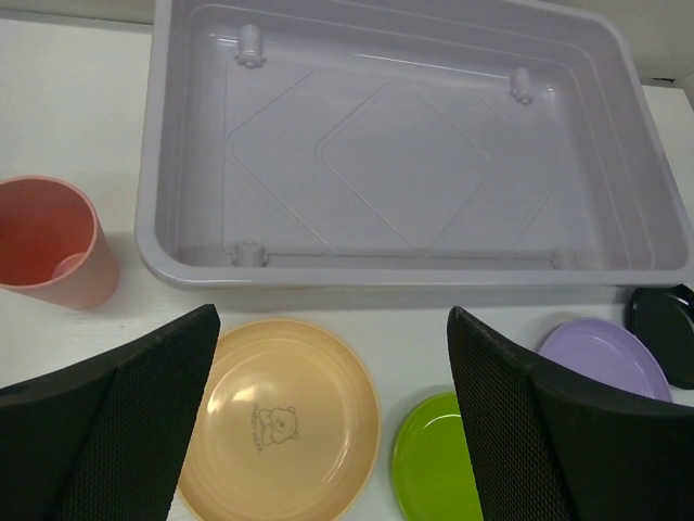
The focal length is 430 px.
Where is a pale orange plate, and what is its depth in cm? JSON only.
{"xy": [283, 447], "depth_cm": 40.9}
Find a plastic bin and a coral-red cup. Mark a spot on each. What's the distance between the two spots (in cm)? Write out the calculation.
Plastic bin: at (380, 141), depth: about 55.3 cm
Coral-red cup: at (59, 261), depth: about 40.6 cm
Gap across the image: about 35.6 cm
Depth gap = 55.3 - 40.6 = 14.7 cm
Straight-line distance = sqrt(gap across the image^2 + depth gap^2) = sqrt(35.6^2 + 14.7^2) = 38.5 cm
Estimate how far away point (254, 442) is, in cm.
40.4
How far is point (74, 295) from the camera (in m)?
0.34
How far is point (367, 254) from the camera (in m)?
0.50
